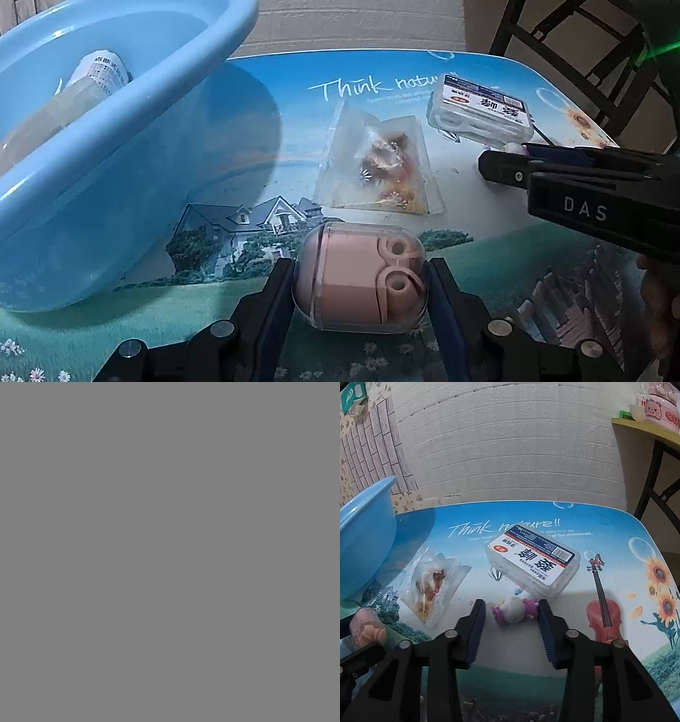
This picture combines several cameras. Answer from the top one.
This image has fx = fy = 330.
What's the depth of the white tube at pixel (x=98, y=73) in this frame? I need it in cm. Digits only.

15.3

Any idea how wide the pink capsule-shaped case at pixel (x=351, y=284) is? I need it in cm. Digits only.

4.3

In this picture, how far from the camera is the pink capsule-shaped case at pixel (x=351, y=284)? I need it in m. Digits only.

0.102

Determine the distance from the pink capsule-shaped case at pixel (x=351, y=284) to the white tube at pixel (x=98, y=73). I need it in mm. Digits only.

206

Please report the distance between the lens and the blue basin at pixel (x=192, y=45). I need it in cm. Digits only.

7.5

